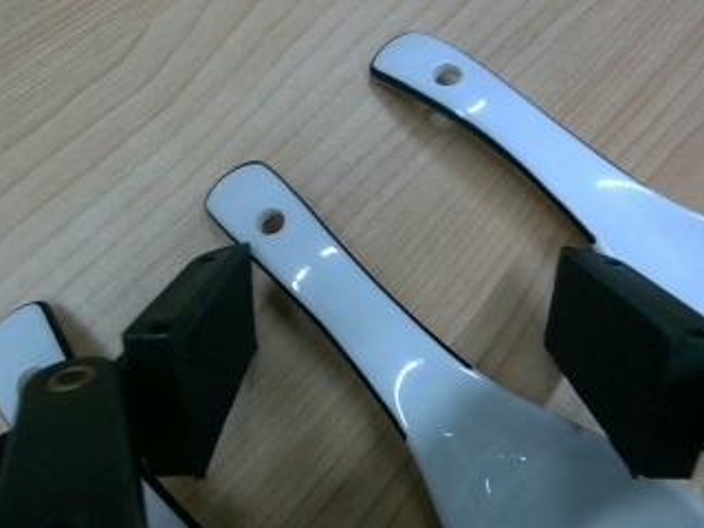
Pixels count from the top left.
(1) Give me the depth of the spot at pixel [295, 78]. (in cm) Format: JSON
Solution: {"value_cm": 12.1}
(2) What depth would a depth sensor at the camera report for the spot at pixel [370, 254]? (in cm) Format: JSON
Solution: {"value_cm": 10.9}
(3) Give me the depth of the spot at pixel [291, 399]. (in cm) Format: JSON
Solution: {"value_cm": 10.2}
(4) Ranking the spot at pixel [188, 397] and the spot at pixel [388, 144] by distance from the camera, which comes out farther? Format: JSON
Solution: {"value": "spot at pixel [388, 144]"}
